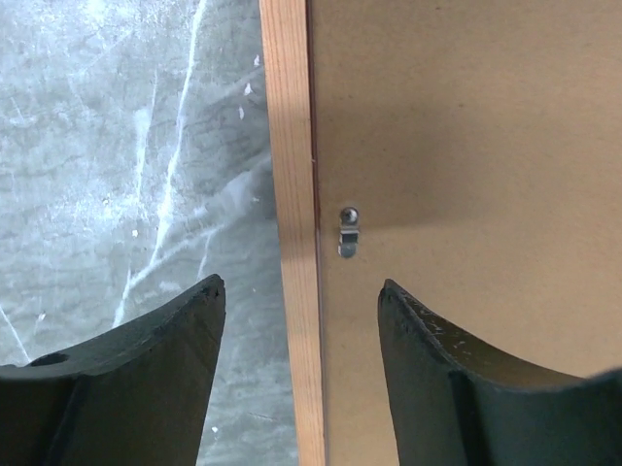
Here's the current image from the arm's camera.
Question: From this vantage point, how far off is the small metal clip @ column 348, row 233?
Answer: Roughly 174 mm

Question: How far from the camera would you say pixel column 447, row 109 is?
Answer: Roughly 158 mm

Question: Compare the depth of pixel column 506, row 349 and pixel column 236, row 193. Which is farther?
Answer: Pixel column 506, row 349

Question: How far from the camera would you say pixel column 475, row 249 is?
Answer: Roughly 185 mm

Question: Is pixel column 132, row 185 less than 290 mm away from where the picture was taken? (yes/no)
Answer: Yes

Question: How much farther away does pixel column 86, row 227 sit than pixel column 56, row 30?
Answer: Roughly 32 mm

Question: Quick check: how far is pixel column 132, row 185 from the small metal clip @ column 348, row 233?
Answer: Roughly 88 mm

